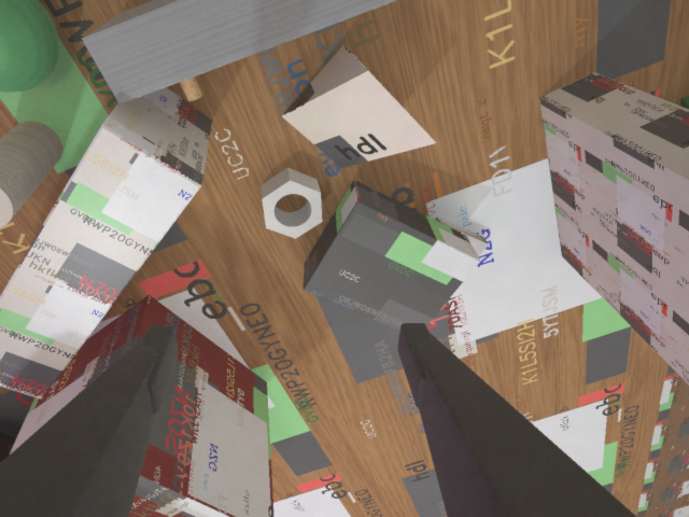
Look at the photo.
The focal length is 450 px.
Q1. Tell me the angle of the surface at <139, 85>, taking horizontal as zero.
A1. 0°

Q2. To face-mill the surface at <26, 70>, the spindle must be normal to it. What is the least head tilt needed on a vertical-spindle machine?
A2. 50°

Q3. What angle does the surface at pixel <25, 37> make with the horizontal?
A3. 49°

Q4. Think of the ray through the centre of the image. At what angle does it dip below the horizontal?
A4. 53°

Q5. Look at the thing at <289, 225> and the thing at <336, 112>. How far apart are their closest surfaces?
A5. 14 mm

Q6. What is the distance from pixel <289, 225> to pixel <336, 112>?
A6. 72 mm

